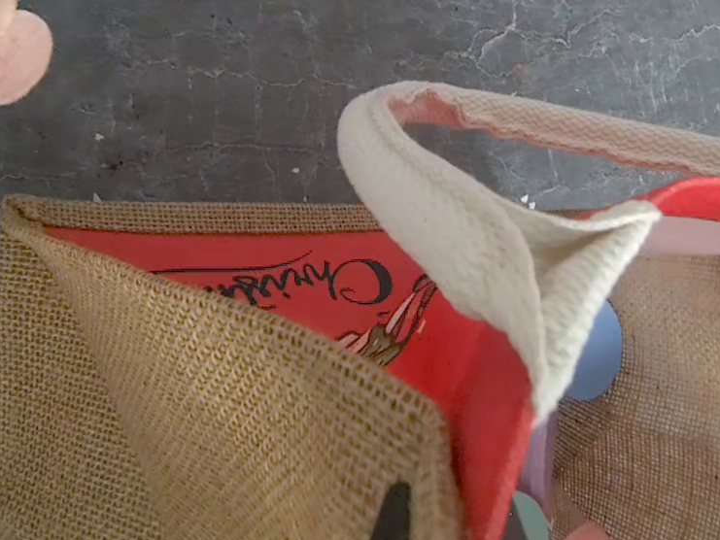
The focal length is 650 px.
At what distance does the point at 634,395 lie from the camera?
288 mm

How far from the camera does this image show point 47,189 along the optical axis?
276 mm

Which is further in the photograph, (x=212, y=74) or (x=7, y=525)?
(x=212, y=74)

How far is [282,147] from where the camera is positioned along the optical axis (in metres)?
0.317

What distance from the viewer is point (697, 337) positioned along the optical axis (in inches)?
10.20

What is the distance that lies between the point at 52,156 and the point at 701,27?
0.450 metres

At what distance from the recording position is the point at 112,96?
0.282 m

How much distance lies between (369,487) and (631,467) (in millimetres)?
221

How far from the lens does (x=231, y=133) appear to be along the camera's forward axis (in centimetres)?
30.6

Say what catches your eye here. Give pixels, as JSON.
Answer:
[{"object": "white handle", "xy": [488, 241]}]

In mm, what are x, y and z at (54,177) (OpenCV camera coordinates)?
(-119, -37, 277)

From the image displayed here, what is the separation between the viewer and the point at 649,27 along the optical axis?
1.419ft

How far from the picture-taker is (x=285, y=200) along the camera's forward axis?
320 millimetres

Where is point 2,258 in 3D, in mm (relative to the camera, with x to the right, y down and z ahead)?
(-133, -7, 271)

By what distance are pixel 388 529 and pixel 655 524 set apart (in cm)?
23.9

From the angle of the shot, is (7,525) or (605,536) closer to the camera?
(7,525)

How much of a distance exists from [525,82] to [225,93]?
185 mm
